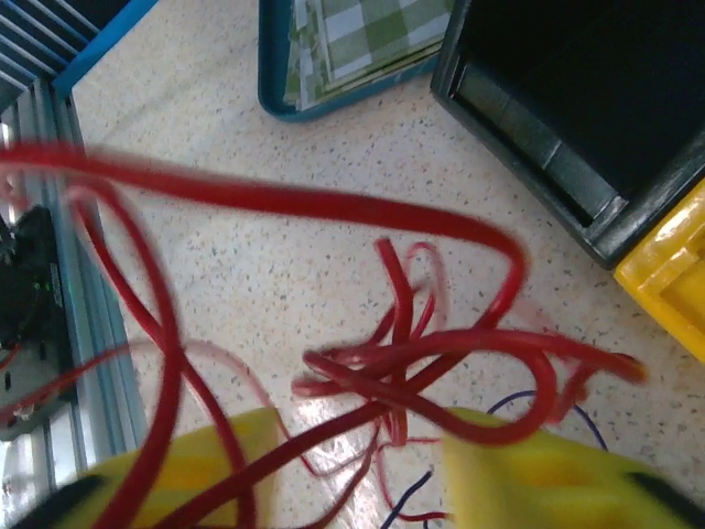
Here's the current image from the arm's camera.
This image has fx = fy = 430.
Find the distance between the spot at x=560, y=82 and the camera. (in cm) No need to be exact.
21

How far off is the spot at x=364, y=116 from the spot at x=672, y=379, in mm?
204

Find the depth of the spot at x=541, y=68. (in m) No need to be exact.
0.22

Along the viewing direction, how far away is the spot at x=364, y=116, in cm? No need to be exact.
26

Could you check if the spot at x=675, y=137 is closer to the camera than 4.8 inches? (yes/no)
no

